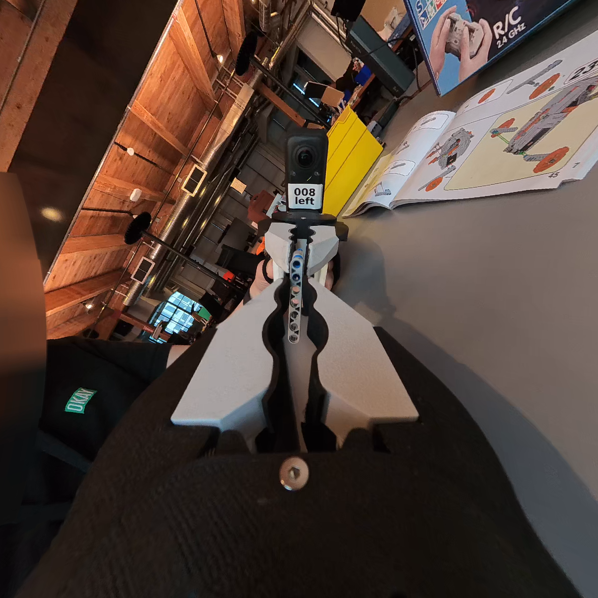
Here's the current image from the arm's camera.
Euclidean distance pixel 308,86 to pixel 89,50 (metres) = 2.15
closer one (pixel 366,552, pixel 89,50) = pixel 366,552
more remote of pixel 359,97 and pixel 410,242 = pixel 359,97
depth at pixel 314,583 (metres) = 0.04
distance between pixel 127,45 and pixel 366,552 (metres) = 3.48
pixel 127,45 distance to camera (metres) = 2.21
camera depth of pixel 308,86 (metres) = 3.02
